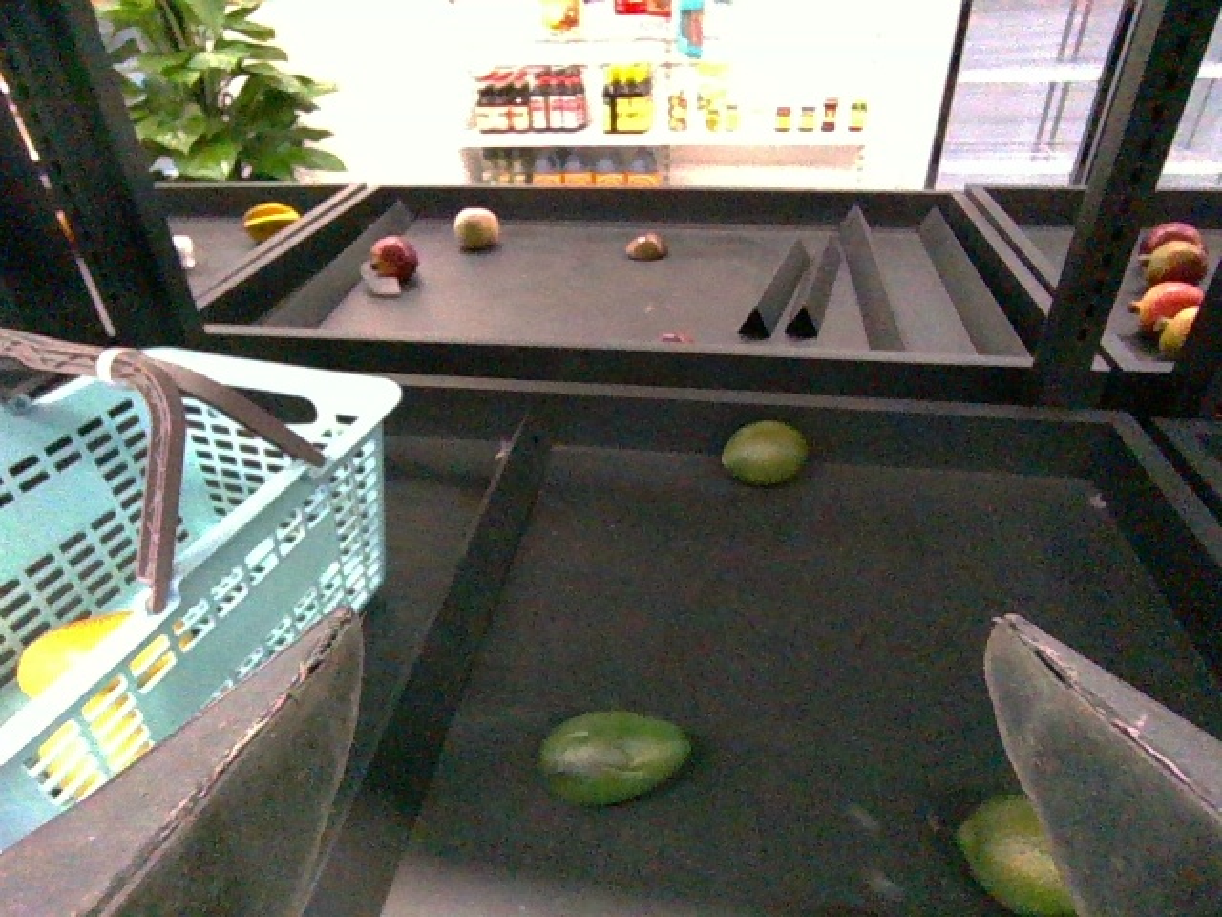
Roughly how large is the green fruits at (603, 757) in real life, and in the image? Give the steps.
True span ≈ 9.6 cm
Endpoints: (546, 779), (681, 729)
Span in pixels = √((681 − 546)² + (779 − 729)²) = 144 px
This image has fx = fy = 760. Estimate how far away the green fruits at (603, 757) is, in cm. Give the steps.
Depth = focal length × true span ÷ span in pixels = 760 × 9.6 ÷ 144 = 50.7 cm
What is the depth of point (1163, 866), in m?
0.072
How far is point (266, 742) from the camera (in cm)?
7.5
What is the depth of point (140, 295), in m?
0.875
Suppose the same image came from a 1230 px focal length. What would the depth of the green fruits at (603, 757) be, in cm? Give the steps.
Depth = focal length × true span ÷ span in pixels = 1230 × 9.6 ÷ 144 = 82.0 cm
